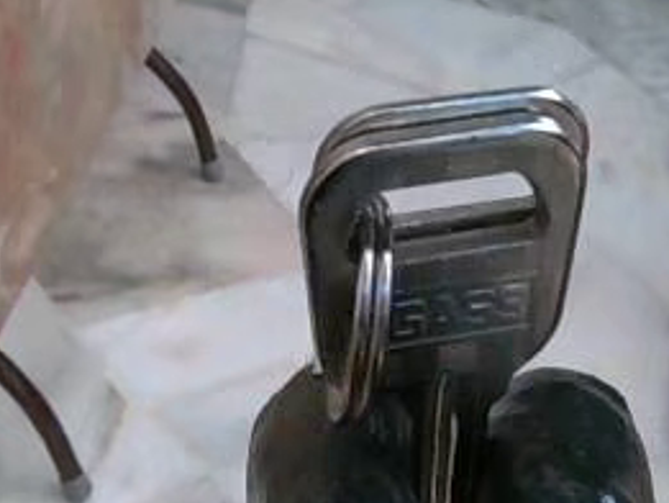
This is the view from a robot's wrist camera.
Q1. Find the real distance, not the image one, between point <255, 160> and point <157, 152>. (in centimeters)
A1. 12 cm

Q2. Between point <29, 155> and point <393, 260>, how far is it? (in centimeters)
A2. 72 cm

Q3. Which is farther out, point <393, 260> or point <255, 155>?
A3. Point <255, 155>

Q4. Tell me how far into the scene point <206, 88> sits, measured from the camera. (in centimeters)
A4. 139 cm

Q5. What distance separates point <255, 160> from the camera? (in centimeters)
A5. 130 cm

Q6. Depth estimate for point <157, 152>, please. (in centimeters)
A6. 128 cm

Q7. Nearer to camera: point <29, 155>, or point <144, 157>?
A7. Point <29, 155>

